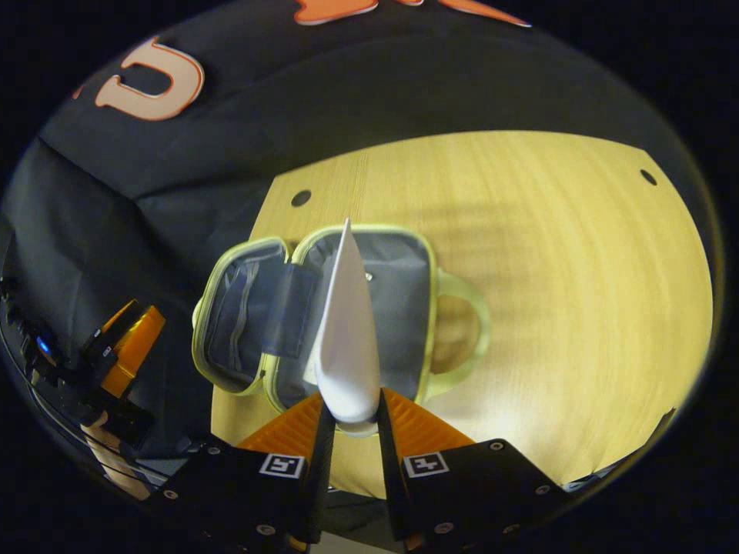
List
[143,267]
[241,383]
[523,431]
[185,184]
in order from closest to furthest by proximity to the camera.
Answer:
[523,431], [241,383], [185,184], [143,267]

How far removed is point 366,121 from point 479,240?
0.335m

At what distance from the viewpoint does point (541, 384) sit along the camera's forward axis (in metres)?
0.227

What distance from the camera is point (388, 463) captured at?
0.069 meters

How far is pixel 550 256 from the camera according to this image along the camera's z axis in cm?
28.5

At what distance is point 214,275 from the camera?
420 mm

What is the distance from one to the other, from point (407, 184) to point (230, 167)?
43.9 centimetres

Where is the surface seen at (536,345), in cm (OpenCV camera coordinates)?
(21.6, 9.6, 25.2)

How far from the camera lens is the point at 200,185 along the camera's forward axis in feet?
1.683

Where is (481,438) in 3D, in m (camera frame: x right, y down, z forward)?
(0.148, 0.228, 0.225)

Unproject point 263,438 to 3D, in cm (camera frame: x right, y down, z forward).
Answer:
(-4.5, 8.1, 7.9)

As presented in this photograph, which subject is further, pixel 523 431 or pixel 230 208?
pixel 230 208

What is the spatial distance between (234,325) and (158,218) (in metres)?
0.550

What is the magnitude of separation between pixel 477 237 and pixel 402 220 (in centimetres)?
13.0

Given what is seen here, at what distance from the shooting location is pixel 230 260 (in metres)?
0.431

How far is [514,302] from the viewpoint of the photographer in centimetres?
28.7

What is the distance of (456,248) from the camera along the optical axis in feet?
1.144

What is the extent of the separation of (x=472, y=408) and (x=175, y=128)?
77.2cm

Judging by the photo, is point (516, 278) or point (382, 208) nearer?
point (516, 278)

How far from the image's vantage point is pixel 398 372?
0.926ft

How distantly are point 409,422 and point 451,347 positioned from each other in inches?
8.48

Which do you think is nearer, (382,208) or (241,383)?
(241,383)

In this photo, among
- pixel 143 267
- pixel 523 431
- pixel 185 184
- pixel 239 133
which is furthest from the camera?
pixel 143 267
